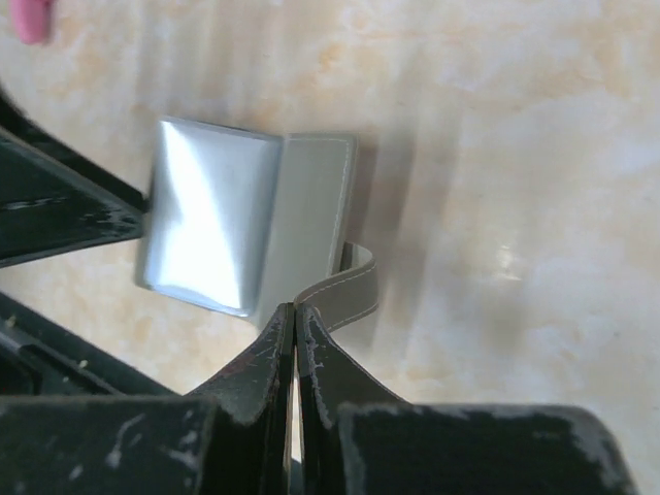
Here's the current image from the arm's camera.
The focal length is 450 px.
**Estimate the real-world distance between the spot at pixel 32,239 and the spot at pixel 177,226. I need it in centimeters.**
7.1 cm

**Given 8 cm, is the spot at pixel 32,239 nearer the camera than that?**
no

**Need depth of the spot at pixel 170,377 from the camera. I need it in centimeters.**
28.5 cm

